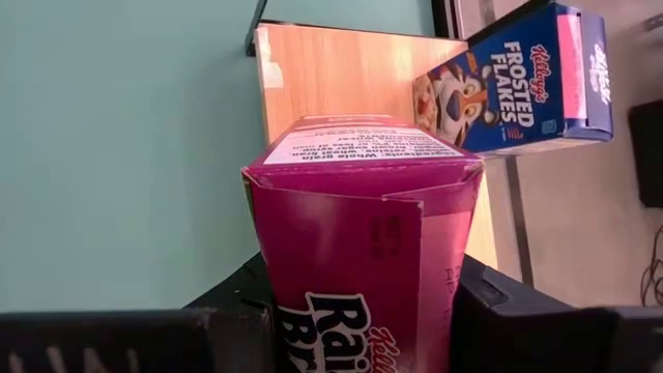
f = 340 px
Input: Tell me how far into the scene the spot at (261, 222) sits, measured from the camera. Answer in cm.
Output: The spot at (261, 222) sits about 5.9 centimeters away.
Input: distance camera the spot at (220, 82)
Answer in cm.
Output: Maybe 27.7 centimeters.
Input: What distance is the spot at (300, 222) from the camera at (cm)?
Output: Close to 5.7 centimeters.
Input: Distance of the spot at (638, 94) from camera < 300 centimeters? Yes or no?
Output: Yes
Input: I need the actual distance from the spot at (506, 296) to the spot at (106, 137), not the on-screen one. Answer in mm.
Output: Around 273 millimeters, point to point.
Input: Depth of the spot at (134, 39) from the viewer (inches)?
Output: Depth: 10.0 inches.
